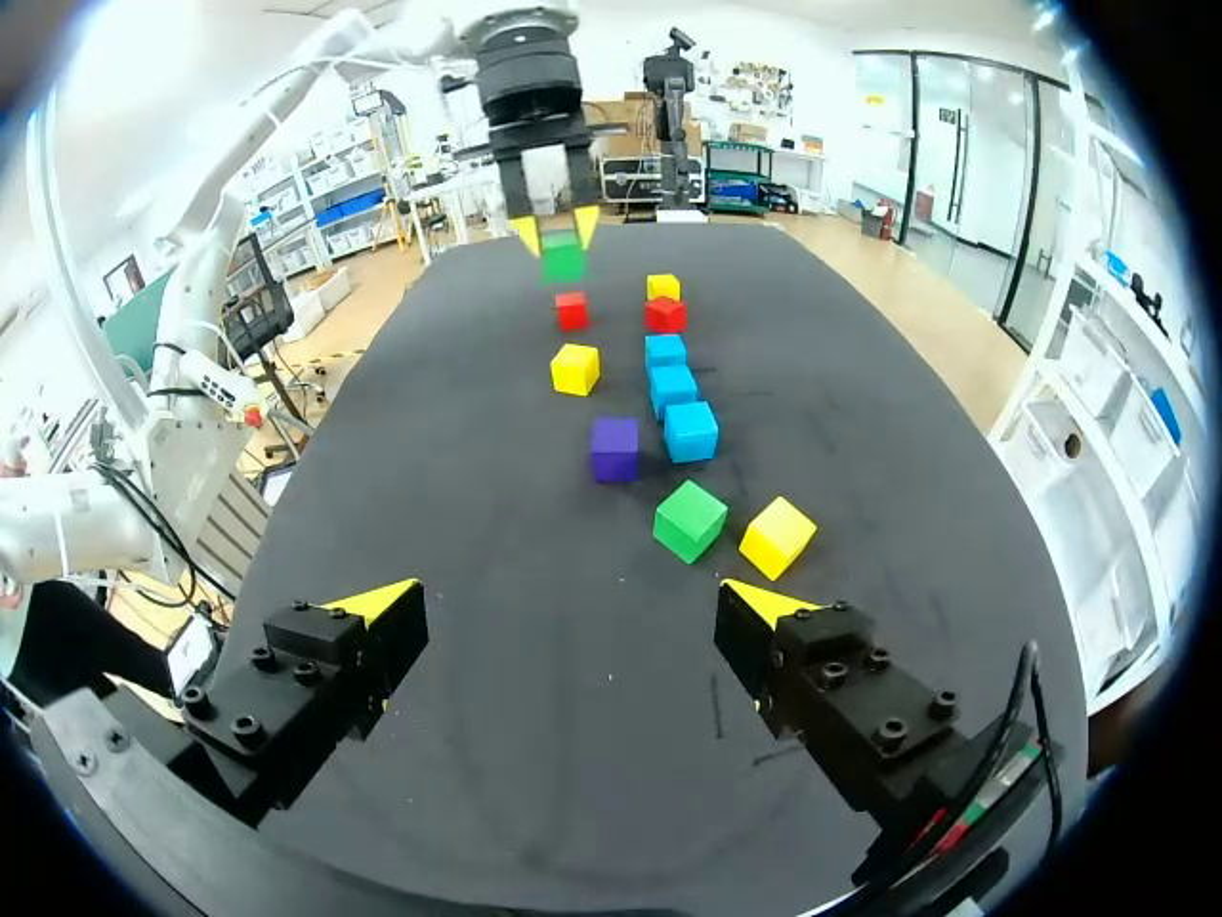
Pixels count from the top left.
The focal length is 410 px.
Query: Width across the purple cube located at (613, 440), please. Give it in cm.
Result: roughly 3.0 cm
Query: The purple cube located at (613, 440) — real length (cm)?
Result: around 4.3 cm
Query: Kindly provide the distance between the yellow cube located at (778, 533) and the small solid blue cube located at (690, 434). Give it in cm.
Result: About 9.0 cm.
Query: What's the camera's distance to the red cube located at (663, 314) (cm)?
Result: Around 37.9 cm.
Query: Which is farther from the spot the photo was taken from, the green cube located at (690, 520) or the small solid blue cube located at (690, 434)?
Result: I'd go with the small solid blue cube.
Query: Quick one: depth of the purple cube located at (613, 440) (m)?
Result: 0.257 m.
